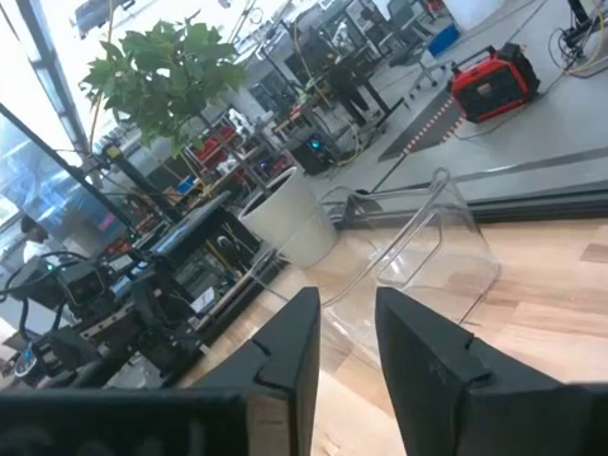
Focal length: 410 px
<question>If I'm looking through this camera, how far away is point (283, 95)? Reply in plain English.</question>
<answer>The estimated depth of point (283, 95) from the camera is 182.1 inches.</answer>
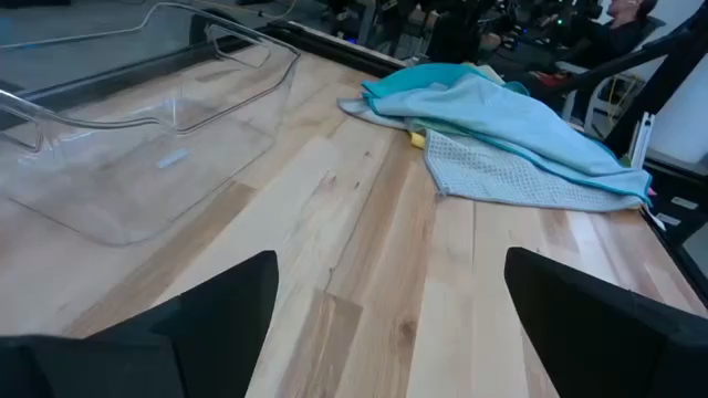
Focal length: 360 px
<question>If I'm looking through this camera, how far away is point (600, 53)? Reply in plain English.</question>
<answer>The estimated depth of point (600, 53) from the camera is 84.5 inches.</answer>
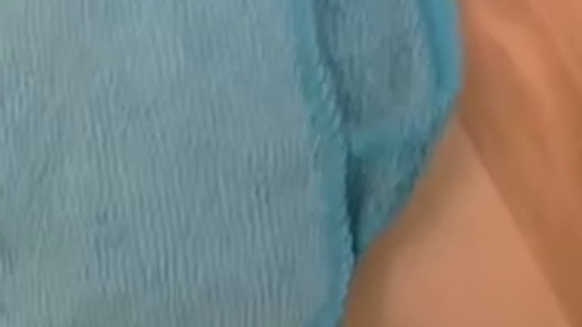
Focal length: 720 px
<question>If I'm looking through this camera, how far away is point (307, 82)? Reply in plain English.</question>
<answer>The estimated depth of point (307, 82) from the camera is 4.8 inches.</answer>
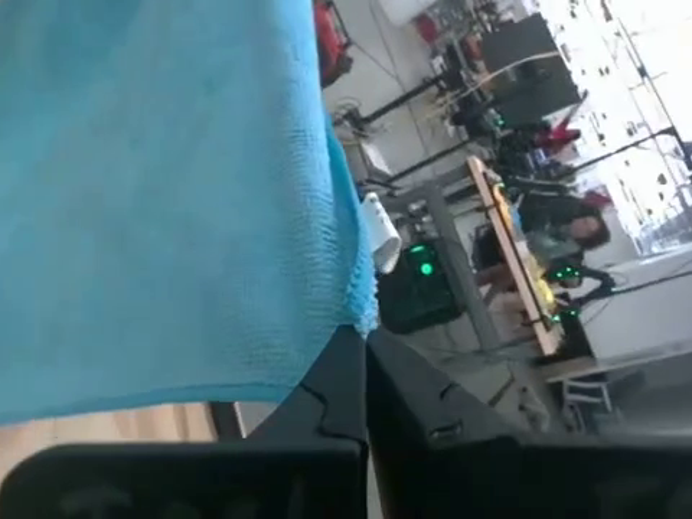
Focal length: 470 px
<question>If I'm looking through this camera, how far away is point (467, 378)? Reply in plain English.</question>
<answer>The estimated depth of point (467, 378) from the camera is 143.6 inches.</answer>
